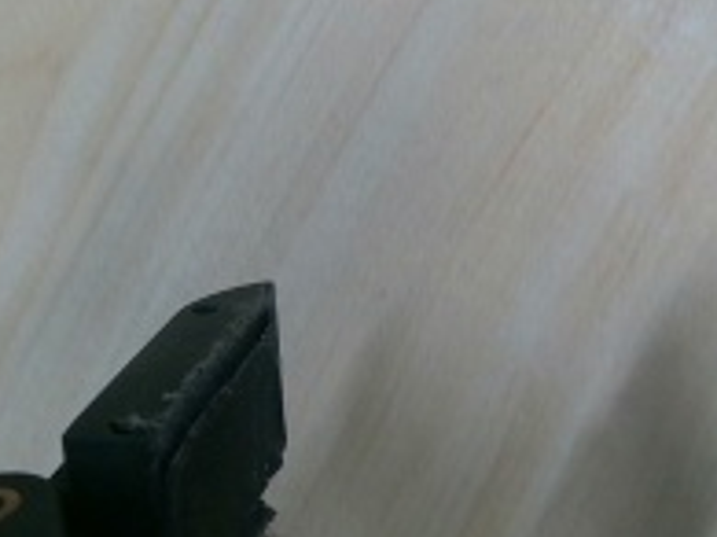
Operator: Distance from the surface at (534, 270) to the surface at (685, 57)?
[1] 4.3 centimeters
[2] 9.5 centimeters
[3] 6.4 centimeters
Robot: 1
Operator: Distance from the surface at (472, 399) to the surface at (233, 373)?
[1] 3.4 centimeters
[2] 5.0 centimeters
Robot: 2
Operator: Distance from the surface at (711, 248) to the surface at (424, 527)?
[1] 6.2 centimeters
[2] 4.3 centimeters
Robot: 1
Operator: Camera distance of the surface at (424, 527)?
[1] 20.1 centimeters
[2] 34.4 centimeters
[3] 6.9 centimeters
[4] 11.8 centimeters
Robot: 4
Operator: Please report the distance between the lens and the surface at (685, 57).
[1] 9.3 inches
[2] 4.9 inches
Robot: 2
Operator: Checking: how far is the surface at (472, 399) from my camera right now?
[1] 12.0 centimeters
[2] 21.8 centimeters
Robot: 1
